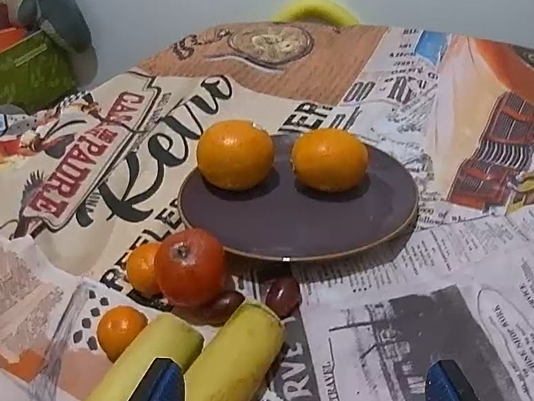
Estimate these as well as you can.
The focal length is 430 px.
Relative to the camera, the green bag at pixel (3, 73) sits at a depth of 1121 mm.
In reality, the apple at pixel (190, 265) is 47 mm wide.
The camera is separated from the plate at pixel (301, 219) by 343 mm.
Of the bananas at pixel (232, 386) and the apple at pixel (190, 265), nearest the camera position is the bananas.
